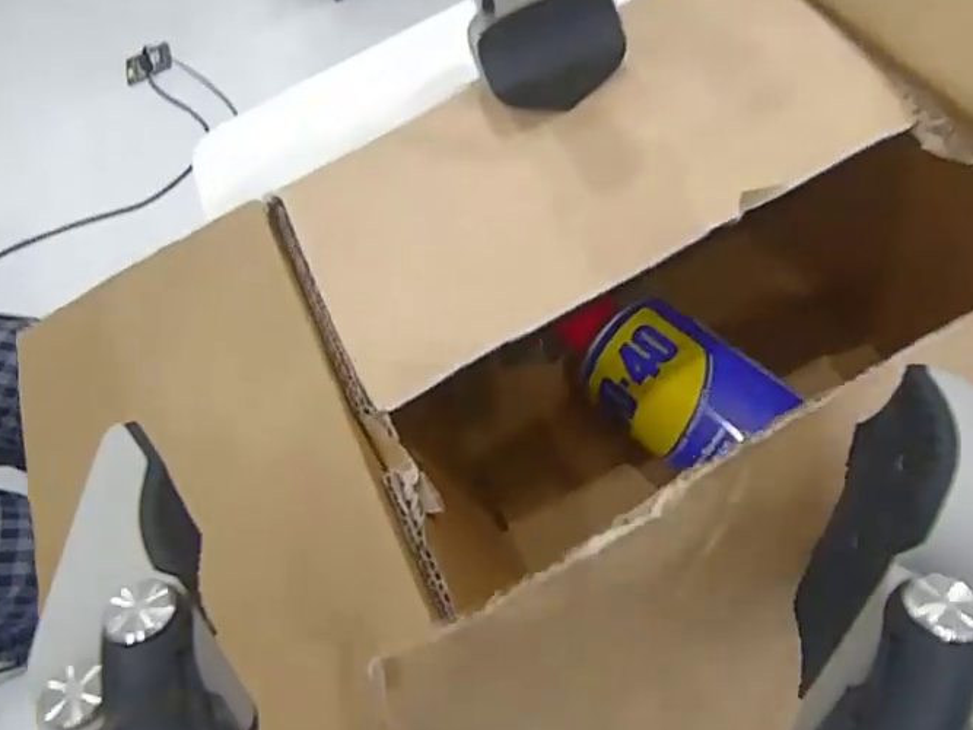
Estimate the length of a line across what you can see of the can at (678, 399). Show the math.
Physical size ≈ 6.1 cm
Edge pixels: (644, 449), (721, 339)
Size in pixels = √((721 − 644)² + (449 − 339)²) = 134 px
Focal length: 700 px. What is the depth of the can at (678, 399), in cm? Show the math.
Distance = focal length × physical size ÷ size in pixels = 700 × 6.1 ÷ 134 = 31.9 cm
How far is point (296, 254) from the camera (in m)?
0.286
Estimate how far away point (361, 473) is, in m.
0.230
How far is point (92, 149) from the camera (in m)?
1.529
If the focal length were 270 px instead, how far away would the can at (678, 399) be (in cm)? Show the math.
Distance = focal length × physical size ÷ size in pixels = 270 × 6.1 ÷ 134 = 12.3 cm
